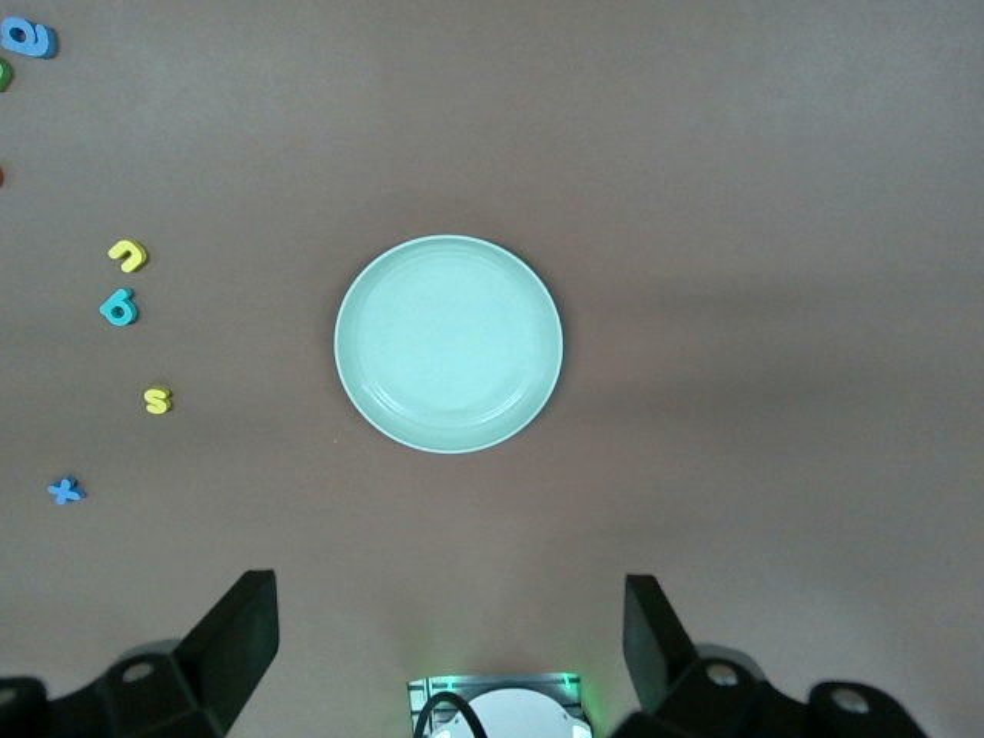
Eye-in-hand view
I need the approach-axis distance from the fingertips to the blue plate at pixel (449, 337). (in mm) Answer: 383
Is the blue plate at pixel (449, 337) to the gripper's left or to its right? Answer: left
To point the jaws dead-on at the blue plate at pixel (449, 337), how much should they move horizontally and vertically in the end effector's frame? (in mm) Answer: left 27; up 46
